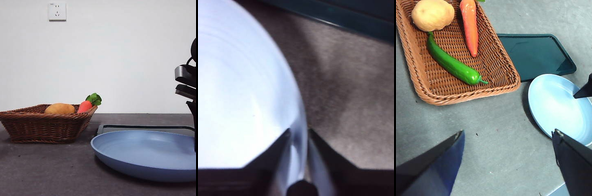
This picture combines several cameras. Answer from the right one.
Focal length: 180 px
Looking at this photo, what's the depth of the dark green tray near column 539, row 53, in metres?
0.535 metres

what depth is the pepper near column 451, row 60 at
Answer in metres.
0.366 metres

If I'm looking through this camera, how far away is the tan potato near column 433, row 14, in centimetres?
39.2 centimetres

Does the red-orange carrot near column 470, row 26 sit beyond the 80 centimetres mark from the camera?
no

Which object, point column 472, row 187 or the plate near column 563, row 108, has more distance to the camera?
the plate near column 563, row 108

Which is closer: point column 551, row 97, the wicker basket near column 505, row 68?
the wicker basket near column 505, row 68

